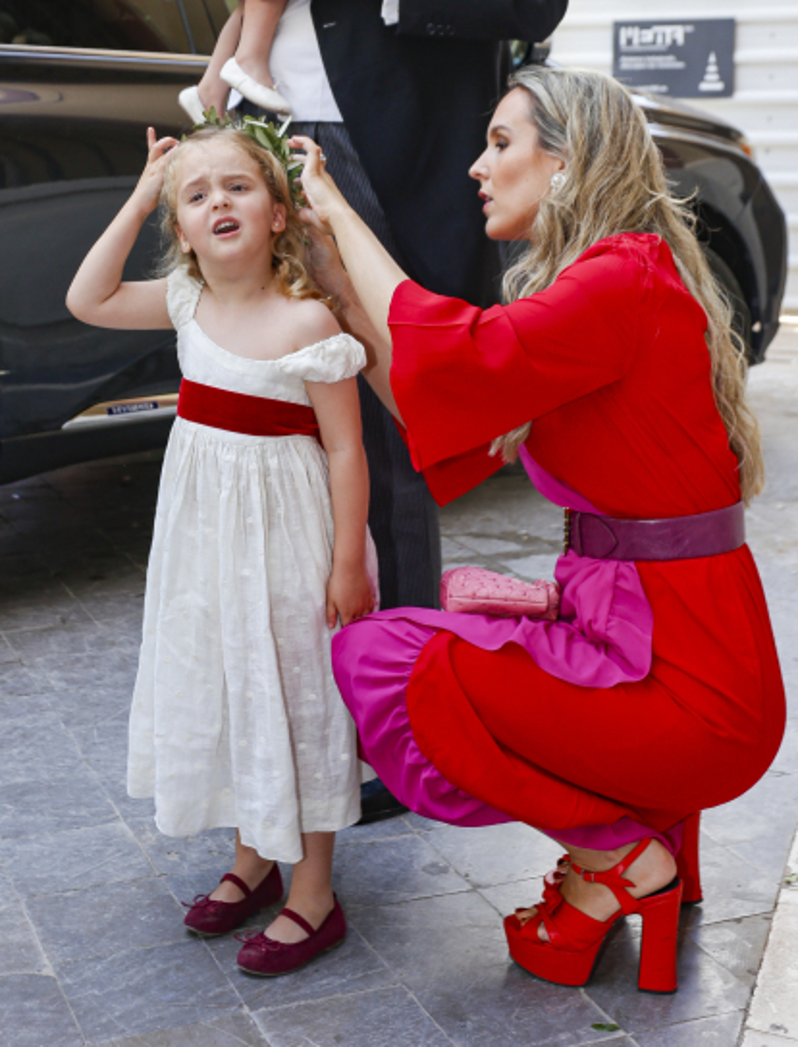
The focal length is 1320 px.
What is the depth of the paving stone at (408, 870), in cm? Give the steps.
Endpoints: (334, 887), (454, 870)
Real size ≈ 23.4 cm
Size in the image = √((454 − 334)² + (887 − 870)²) = 121 px
Distance from the camera = focal length × real size ÷ size in the image = 1320 × 23.4 ÷ 121 = 255.3 cm
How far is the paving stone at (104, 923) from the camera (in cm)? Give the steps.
Endpoints: (35, 933), (177, 901)
Real size ≈ 26.1 cm
Size in the image = √((177 − 35)² + (933 − 901)²) = 146 px
Distance from the camera = focal length × real size ÷ size in the image = 1320 × 26.1 ÷ 146 = 236.0 cm
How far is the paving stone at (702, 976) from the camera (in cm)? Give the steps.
Endpoints: (577, 991), (751, 991)
Real size ≈ 28.5 cm
Size in the image = 751 − 577 = 174 px
Distance from the camera = focal length × real size ÷ size in the image = 1320 × 28.5 ÷ 174 = 216.2 cm
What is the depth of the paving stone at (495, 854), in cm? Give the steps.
Endpoints: (435, 848), (563, 849)
Real size ≈ 25.3 cm
Size in the image = √((563 − 435)² + (849 − 848)²) = 128 px
Distance from the camera = focal length × real size ÷ size in the image = 1320 × 25.3 ÷ 128 = 260.9 cm
